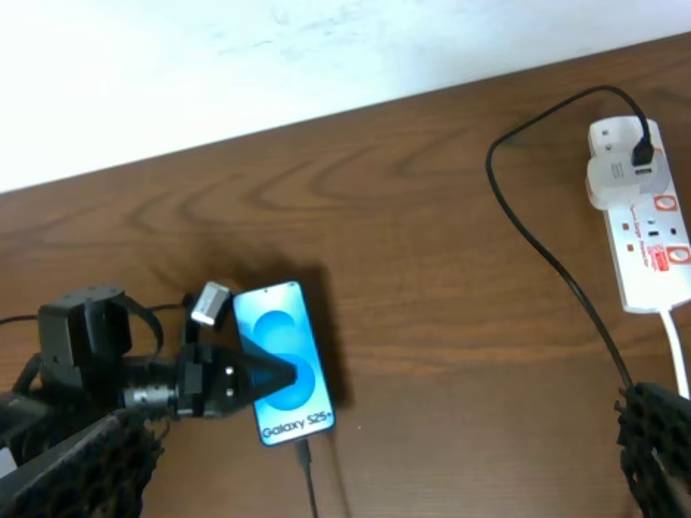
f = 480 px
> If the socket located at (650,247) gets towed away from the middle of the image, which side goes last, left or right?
Left.
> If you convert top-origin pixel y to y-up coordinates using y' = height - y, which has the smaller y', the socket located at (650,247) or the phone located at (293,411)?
The phone.
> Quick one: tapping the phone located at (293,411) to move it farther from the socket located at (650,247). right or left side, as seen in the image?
Right.
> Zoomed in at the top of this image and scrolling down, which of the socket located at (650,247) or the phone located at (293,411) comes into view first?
The socket.
